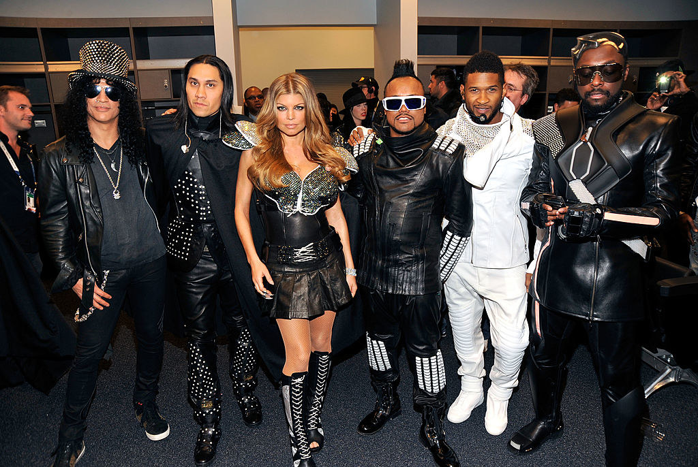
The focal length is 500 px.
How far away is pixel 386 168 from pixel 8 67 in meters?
6.09

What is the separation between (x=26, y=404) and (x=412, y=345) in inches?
91.2

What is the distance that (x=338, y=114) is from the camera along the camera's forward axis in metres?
6.86

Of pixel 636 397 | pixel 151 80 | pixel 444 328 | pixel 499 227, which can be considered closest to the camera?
pixel 636 397

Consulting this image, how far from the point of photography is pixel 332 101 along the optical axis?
9898mm

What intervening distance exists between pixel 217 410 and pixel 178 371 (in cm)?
87

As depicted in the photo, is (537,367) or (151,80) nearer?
(537,367)

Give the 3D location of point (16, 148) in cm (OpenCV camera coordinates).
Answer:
(-243, -62, 363)

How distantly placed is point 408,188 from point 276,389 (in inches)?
62.2

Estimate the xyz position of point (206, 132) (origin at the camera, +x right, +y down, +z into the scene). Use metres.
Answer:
(-0.65, -0.46, 2.26)

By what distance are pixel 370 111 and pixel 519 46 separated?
4226 millimetres

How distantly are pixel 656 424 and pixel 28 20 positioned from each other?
7.37 metres

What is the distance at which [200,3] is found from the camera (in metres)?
6.77

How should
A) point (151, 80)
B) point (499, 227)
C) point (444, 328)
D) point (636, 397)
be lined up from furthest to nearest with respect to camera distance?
point (151, 80) > point (444, 328) > point (499, 227) > point (636, 397)

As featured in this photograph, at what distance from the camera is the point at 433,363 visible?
232cm

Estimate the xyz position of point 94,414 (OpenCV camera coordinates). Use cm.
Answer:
(-143, 102, 278)

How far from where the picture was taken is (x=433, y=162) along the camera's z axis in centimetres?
216

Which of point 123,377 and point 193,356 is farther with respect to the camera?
point 123,377

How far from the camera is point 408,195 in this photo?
7.17ft

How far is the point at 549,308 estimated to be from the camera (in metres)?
2.04

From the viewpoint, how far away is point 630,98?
191 centimetres

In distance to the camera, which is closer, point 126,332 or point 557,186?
point 557,186

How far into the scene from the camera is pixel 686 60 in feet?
22.8
